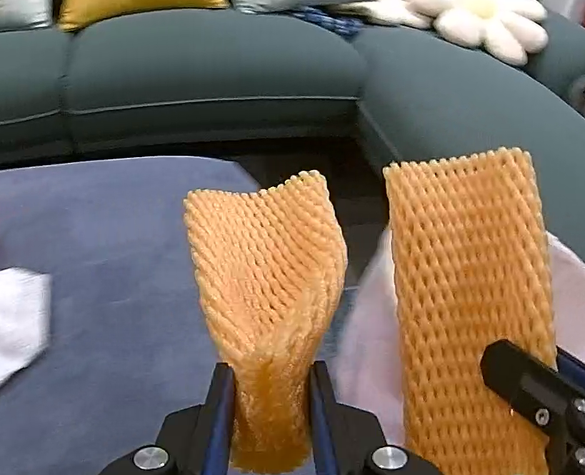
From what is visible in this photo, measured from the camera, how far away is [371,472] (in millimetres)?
73

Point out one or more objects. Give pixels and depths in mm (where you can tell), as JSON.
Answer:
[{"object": "blue velvety counter", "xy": [97, 297], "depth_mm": 344}, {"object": "orange foam net", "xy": [268, 297]}]

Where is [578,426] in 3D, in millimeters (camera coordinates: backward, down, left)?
(-88, 47, -75)

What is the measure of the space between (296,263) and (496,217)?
0.259 ft

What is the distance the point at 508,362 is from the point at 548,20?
5.326ft

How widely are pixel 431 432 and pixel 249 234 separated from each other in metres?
0.103

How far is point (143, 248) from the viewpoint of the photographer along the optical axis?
39.3 cm

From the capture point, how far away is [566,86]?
3.916 feet

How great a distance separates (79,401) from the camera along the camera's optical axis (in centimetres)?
27.5

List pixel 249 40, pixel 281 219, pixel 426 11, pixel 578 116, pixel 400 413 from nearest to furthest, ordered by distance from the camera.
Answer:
pixel 281 219 < pixel 400 413 < pixel 249 40 < pixel 578 116 < pixel 426 11

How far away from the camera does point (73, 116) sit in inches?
32.03

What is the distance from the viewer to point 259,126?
0.999 m

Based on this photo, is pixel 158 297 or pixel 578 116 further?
pixel 578 116

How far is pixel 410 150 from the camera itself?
32.57 inches

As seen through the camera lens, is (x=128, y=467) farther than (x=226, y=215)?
No

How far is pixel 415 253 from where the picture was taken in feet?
0.541

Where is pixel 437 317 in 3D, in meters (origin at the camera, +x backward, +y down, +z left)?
(-0.156, 0.029, -0.054)

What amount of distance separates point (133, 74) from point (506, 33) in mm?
1139
